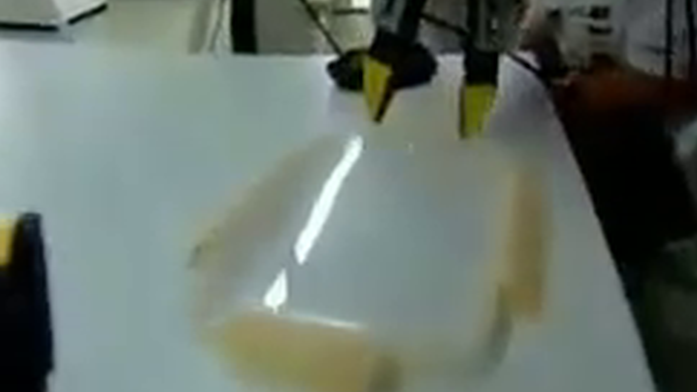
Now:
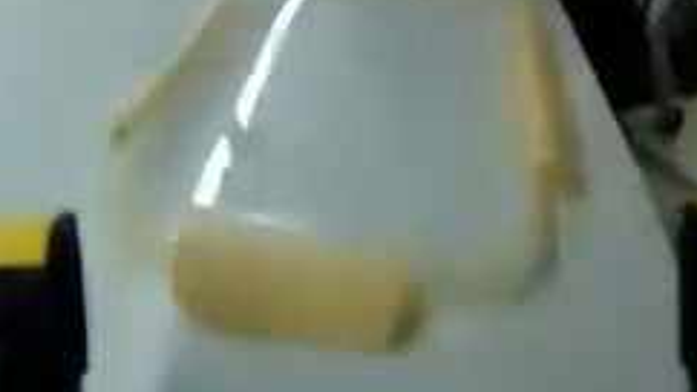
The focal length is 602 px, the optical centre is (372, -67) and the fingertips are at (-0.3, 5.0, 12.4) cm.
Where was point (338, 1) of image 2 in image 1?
[378, 163]
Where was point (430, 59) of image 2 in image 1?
[444, 211]
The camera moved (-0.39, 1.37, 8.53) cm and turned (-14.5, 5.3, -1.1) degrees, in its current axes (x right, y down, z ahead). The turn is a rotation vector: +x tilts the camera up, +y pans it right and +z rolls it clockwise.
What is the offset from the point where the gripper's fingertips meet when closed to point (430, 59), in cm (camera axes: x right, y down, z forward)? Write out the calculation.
Match in image 1: (444, 211)
Lens distortion: too large to triangulate
Depth: about 28.4 cm
Right of the camera = (x - centre x) * depth / focal length = (430 - 372) * 28.4 / 602 = 2.7 cm
Down from the camera = (y - centre y) * depth / focal length = (59 - (-67)) * 28.4 / 602 = 5.9 cm
Offset = (right, down, depth) - fingertips = (2.7, 5.9, 28.4) - (-0.3, 5.0, 12.4) = (3.0, 0.9, 16.0) cm
Between the fingers? no
